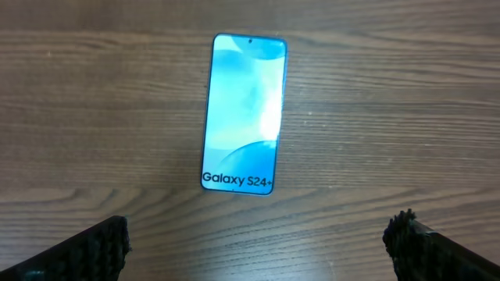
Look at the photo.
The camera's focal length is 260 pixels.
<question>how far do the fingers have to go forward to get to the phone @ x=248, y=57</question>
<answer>Estimated 19.2cm.</answer>
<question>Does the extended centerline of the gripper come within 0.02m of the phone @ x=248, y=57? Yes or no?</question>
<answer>no</answer>
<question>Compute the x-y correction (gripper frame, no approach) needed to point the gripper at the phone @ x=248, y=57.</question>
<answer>The gripper should go 0.2cm to the left and 3.6cm up.</answer>
